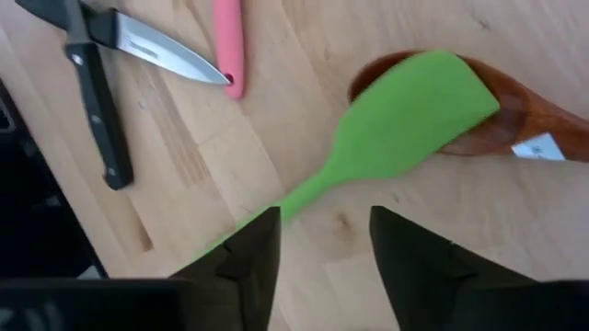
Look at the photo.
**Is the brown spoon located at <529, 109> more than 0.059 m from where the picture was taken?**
yes

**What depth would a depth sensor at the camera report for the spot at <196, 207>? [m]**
0.211 m

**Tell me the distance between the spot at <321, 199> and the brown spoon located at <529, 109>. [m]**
0.099 m

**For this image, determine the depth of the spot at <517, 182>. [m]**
0.123 m

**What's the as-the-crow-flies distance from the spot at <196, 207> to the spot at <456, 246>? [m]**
0.177 m

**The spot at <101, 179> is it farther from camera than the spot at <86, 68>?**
yes

